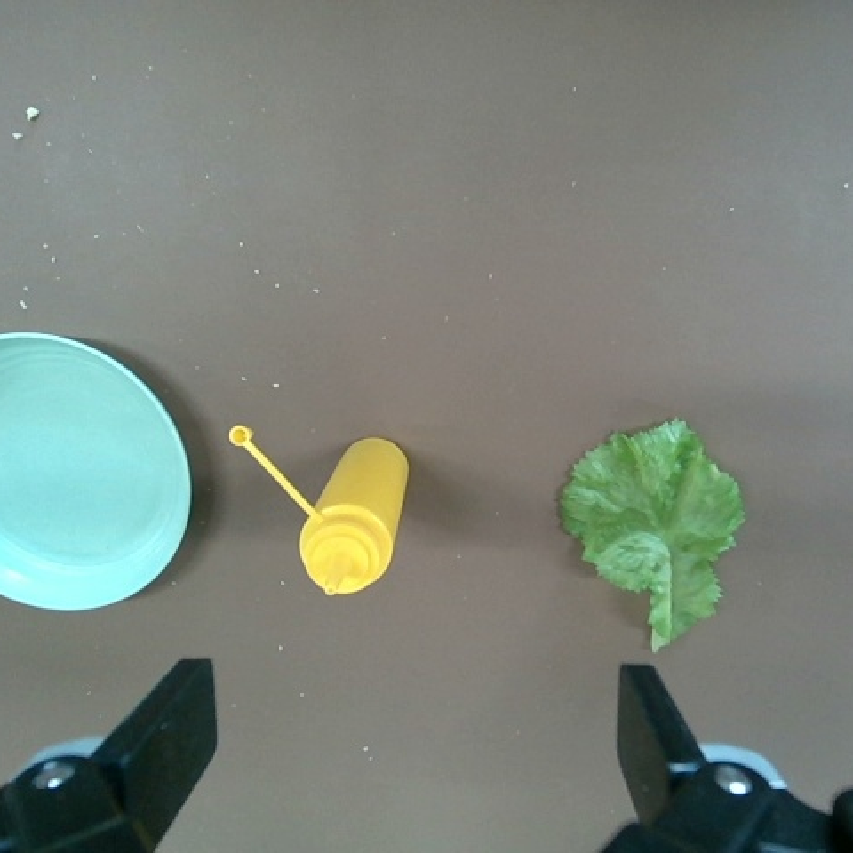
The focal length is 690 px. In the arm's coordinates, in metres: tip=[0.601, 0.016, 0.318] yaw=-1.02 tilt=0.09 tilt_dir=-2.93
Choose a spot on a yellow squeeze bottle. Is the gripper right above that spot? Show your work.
Yellow squeeze bottle: at (347, 537)
Where the gripper would land: (462, 420)
Error right in the picture ≈ -0.052 m
Error up in the picture ≈ -0.028 m
Picture right, in the arm's axes = (cos(yaw), sin(yaw)) = (cos(-1.02), sin(-1.02)) = (0.523, -0.852)
Picture up, in the arm's axes = (-sin(yaw), cos(yaw)) = (0.852, 0.523)
Move = error right * picture right + error up * picture up = -0.052 * (0.523, -0.852) + (-0.028) * (0.852, 0.523) = (-0.051, 0.030) m
Goal = tip + move = (0.601, 0.016) + (-0.051, 0.030) = (0.550, 0.046) m
Length of the move = sqrt((-0.051)^2 + 0.030^2) = 0.059 m
Lined up (within 0.02 m)? 0.059 >= 0.02, so no
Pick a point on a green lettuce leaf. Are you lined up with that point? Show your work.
Green lettuce leaf: at (651, 510)
Where the gripper would land: (462, 420)
Error right in the picture ≈ 0.131 m
Error up in the picture ≈ -0.064 m
Picture right, in the arm's axes = (cos(yaw), sin(yaw)) = (cos(-1.02), sin(-1.02)) = (0.523, -0.852)
Picture up, in the arm's axes = (-sin(yaw), cos(yaw)) = (0.852, 0.523)
Move = error right * picture right + error up * picture up = 0.131 * (0.523, -0.852) + (-0.064) * (0.852, 0.523) = (0.014, -0.145) m
Goal = tip + move = (0.601, 0.016) + (0.014, -0.145) = (0.615, -0.129) m
Length of the move = sqrt(0.014^2 + (-0.145)^2) = 0.146 m
Lined up (within 0.02 m)? 0.146 >= 0.02, so no
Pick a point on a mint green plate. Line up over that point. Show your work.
Mint green plate: at (47, 471)
Where the gripper would land: (462, 420)
Error right in the picture ≈ -0.299 m
Error up in the picture ≈ -0.034 m
Picture right, in the arm's axes = (cos(yaw), sin(yaw)) = (cos(-1.02), sin(-1.02)) = (0.523, -0.852)
Picture up, in the arm's axes = (-sin(yaw), cos(yaw)) = (0.852, 0.523)
Move = error right * picture right + error up * picture up = -0.299 * (0.523, -0.852) + (-0.034) * (0.852, 0.523) = (-0.185, 0.237) m
Goal = tip + move = (0.601, 0.016) + (-0.185, 0.237) = (0.416, 0.253) m
Length of the move = sqrt((-0.185)^2 + 0.237^2) = 0.301 m
Lined up to begin with (within 0.02 m)? 0.301 >= 0.02, so no
